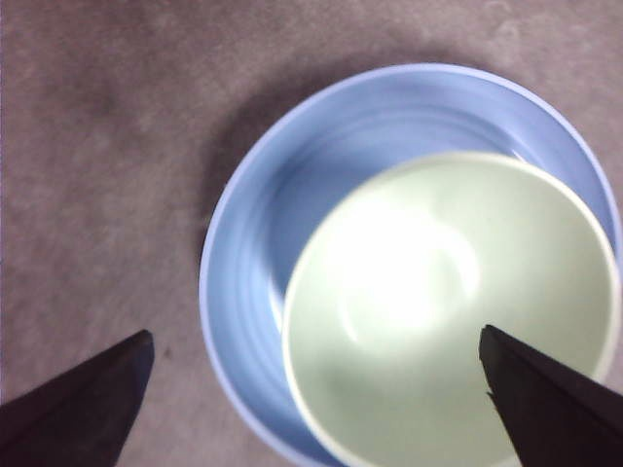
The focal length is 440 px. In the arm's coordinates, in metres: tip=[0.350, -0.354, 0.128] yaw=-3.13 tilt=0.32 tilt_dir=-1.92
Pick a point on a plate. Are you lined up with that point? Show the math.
Plate: pixel (253, 253)
Spot straight below the gripper: (306, 302)
Gap right in the picture ≈ -0.021 m
Gap up in the picture ≈ 0.015 m
Picture right, in the arm's axes = (cos(yaw), sin(yaw)) = (cos(-3.13), sin(-3.13)) = (-1.000, -0.012)
Picture up, in the arm's axes = (-sin(yaw), cos(yaw)) = (0.012, -1.000)
Move = gap right × picture right + gap up × picture up = -0.021 × (-1.000, -0.012) + 0.015 × (0.012, -1.000) = (0.021, -0.015) m
New position = tip + move = (0.350, -0.354) + (0.021, -0.015) = (0.371, -0.369) m
Distance to move = √(0.021² + (-0.015)²) = 0.026 m
Lined up (within 0.02 m)? 0.026 ≥ 0.02, so no
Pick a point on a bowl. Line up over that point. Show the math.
Bowl: pixel (444, 311)
Spot straight below the gripper: (306, 302)
Gap right in the picture ≈ 0.074 m
Gap up in the picture ≈ -0.016 m
Picture right, in the arm's axes = (cos(yaw), sin(yaw)) = (cos(-3.13), sin(-3.13)) = (-1.000, -0.012)
Picture up, in the arm's axes = (-sin(yaw), cos(yaw)) = (0.012, -1.000)
Move = gap right × picture right + gap up × picture up = 0.074 × (-1.000, -0.012) + (-0.016) × (0.012, -1.000) = (-0.074, 0.015) m
New position = tip + move = (0.350, -0.354) + (-0.074, 0.015) = (0.276, -0.339) m
Distance to move = √((-0.074)² + 0.015²) = 0.076 m
Lined up before the move (within 0.02 m)? 0.076 ≥ 0.02, so no
